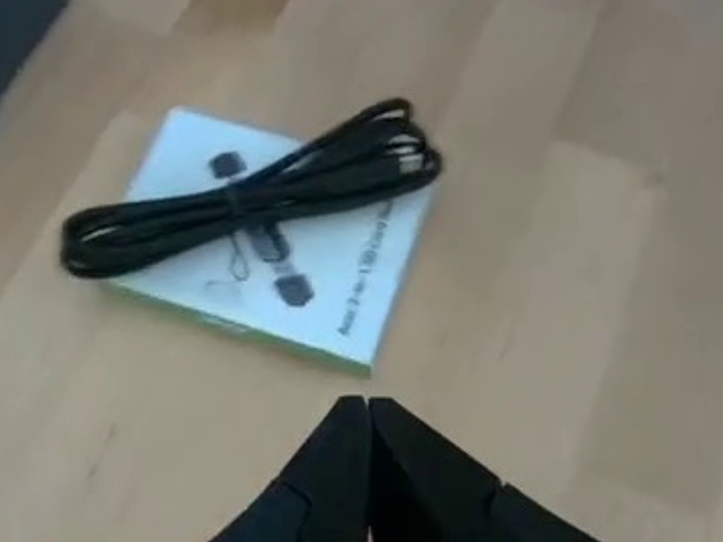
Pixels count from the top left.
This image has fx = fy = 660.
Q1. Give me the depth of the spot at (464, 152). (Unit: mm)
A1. 296 millimeters

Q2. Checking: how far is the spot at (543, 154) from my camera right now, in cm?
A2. 29.6 centimeters

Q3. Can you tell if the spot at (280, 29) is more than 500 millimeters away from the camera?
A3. no

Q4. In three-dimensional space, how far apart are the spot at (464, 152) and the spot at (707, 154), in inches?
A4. 4.0 inches

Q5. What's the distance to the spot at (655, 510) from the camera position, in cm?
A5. 23.5 centimeters

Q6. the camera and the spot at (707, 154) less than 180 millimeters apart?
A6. no

